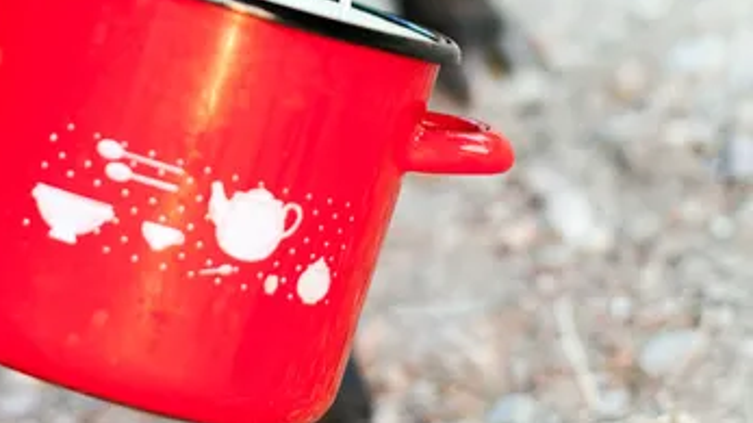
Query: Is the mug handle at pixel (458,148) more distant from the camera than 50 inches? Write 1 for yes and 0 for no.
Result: 0
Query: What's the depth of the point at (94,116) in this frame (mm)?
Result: 891 millimeters
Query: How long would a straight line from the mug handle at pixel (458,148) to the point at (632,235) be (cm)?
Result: 44.7 centimeters
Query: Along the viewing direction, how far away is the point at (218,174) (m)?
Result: 0.894 meters
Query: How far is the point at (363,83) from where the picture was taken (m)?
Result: 0.903 meters
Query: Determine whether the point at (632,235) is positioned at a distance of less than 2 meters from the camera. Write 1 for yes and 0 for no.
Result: 1
